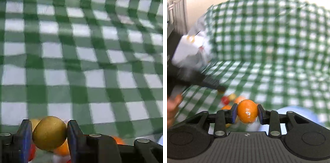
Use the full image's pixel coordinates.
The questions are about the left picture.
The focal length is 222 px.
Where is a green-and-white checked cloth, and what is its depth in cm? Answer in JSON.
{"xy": [56, 39], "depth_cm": 37.9}
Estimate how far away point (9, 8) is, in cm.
41.1
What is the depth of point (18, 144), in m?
0.104
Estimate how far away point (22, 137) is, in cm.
11.1
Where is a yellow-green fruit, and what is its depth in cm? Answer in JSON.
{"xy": [50, 136], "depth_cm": 13.9}
